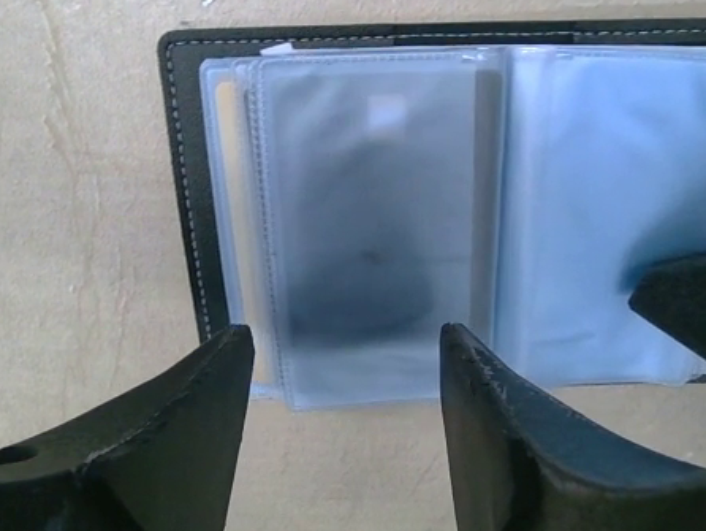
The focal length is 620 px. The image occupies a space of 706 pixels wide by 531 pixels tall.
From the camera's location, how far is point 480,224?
0.503 ft

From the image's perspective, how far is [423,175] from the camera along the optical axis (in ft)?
0.487

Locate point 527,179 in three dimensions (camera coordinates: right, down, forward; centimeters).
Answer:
(4.3, -2.1, 15.0)

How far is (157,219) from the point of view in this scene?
17.3cm

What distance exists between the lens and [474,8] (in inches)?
5.71

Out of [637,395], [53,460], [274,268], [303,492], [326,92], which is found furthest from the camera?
[303,492]

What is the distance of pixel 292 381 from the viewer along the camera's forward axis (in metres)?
0.175

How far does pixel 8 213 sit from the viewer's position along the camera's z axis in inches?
6.90

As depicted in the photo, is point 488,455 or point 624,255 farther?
point 624,255

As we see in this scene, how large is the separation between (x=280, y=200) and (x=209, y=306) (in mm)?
43

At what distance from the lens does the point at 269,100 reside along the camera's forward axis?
143mm

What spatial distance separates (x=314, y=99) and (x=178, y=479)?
87mm

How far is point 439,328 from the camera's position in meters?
0.165

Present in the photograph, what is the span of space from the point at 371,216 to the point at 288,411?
78mm

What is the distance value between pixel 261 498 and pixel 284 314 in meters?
0.082

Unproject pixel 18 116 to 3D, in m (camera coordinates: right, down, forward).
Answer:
(-0.089, -0.039, 0.163)

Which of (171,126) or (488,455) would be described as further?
(171,126)

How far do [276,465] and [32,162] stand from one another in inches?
4.68

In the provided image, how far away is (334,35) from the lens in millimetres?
148

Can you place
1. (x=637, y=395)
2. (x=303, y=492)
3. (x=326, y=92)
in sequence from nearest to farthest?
1. (x=326, y=92)
2. (x=637, y=395)
3. (x=303, y=492)

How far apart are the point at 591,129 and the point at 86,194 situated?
0.135 m

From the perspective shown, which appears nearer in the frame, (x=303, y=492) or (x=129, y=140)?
(x=129, y=140)

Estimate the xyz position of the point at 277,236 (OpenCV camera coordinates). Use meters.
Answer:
(-0.019, -0.007, 0.159)
